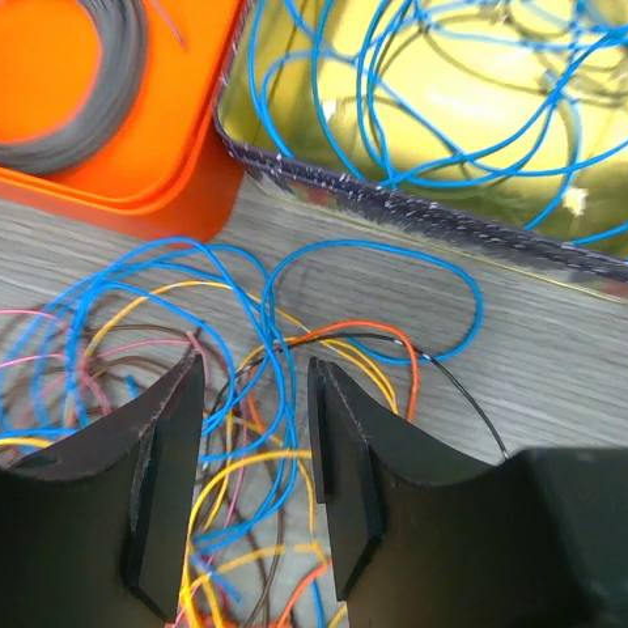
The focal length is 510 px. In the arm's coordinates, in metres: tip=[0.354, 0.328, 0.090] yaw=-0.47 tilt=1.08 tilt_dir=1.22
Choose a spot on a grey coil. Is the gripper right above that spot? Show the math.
Grey coil: pixel (85, 143)
Spot straight below the gripper: (292, 385)
Offset right in the image: about -0.092 m
Offset up in the image: about 0.109 m
Image right, in the arm's axes = (cos(yaw), sin(yaw)) = (cos(-0.47), sin(-0.47)) = (0.892, -0.453)
Image up, in the arm's axes = (-sin(yaw), cos(yaw)) = (0.453, 0.892)
Move = offset right * image right + offset up * image up = -0.092 * (0.892, -0.453) + 0.109 * (0.453, 0.892) = (-0.033, 0.139) m
Target = tip + move = (0.354, 0.328) + (-0.033, 0.139) = (0.321, 0.467) m
Length of the move = sqrt((-0.033)^2 + 0.139^2) = 0.143 m
Lined up (within 0.02 m)? 0.143 >= 0.02, so no
